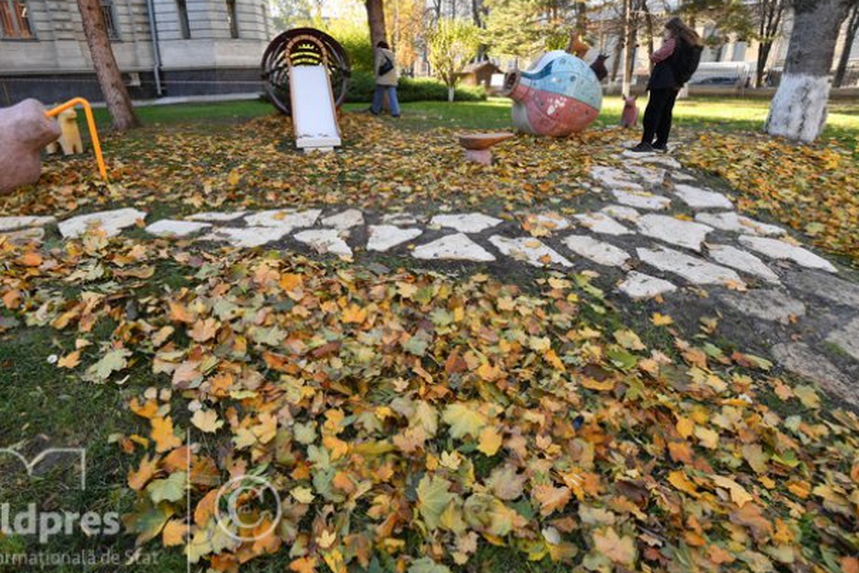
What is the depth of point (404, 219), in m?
4.117
